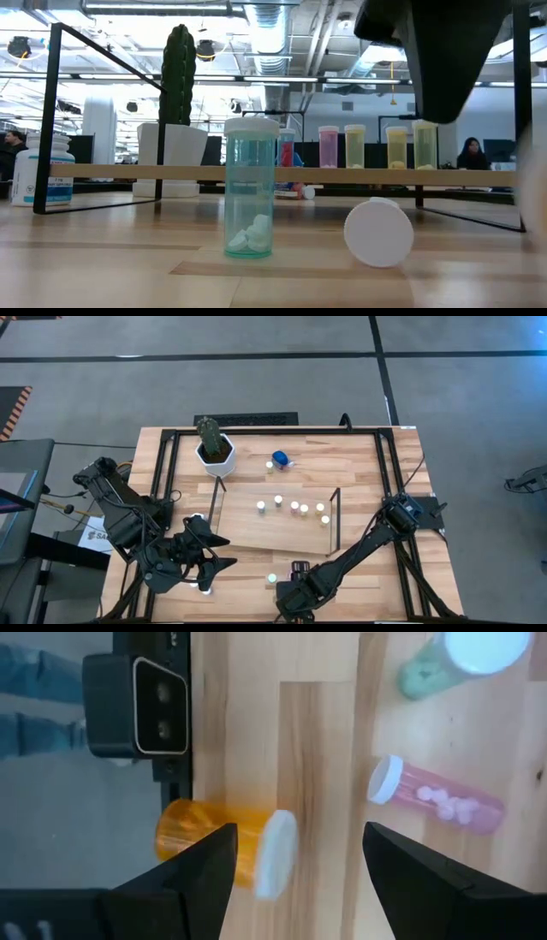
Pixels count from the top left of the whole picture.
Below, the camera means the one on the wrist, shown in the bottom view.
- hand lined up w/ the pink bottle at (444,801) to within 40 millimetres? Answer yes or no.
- no
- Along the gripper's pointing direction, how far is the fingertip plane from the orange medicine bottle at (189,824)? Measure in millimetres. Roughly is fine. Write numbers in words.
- forty-two millimetres
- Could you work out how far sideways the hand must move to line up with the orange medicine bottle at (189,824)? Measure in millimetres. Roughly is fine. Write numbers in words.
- left by sixty millimetres
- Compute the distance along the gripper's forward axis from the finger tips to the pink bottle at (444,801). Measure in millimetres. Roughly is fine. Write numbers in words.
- forty-two millimetres
